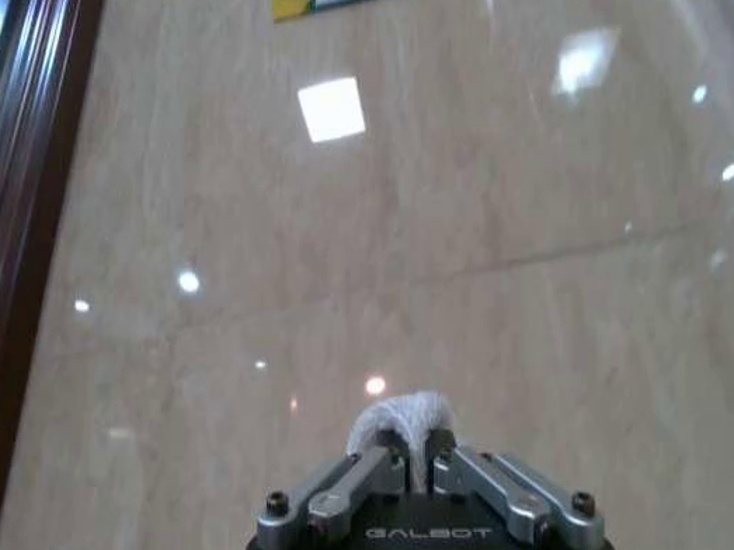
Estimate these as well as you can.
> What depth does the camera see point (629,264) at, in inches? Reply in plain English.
From where the picture was taken, point (629,264) is about 12.3in away.
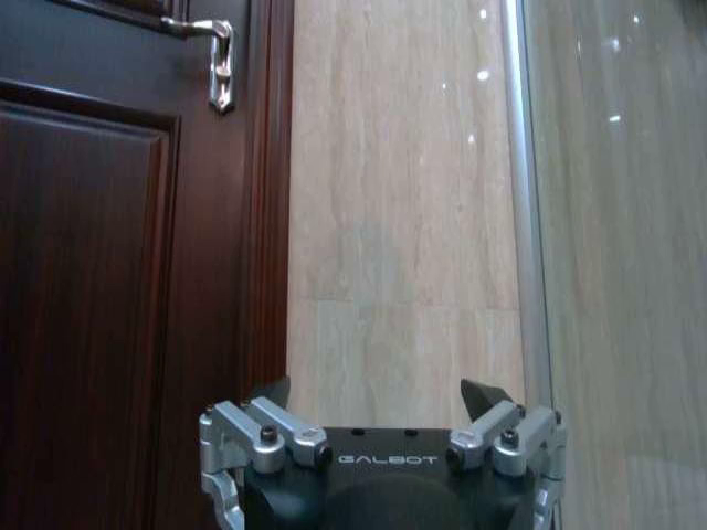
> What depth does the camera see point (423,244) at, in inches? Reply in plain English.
From where the picture was taken, point (423,244) is about 27.5in away.
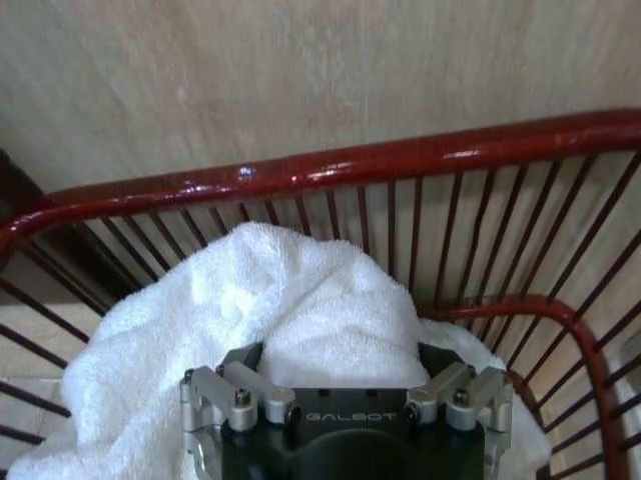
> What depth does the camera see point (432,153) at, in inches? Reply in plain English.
From where the picture was taken, point (432,153) is about 8.1in away.
